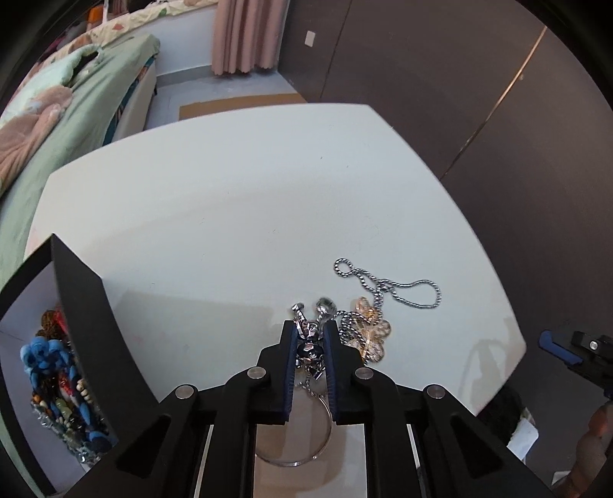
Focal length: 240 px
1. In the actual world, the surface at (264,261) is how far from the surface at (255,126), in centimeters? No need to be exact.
about 15 cm
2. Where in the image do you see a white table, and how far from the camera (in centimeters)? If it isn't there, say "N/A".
(249,199), 16 cm
